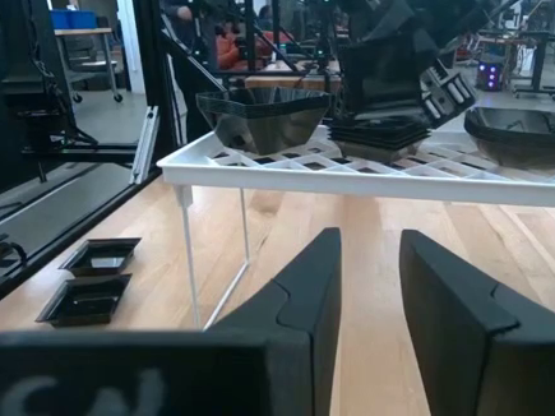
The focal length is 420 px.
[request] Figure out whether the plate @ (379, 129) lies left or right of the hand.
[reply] For the plate @ (379, 129), it's right.
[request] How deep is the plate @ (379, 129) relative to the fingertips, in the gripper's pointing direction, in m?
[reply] 0.222 meters along the approach axis.
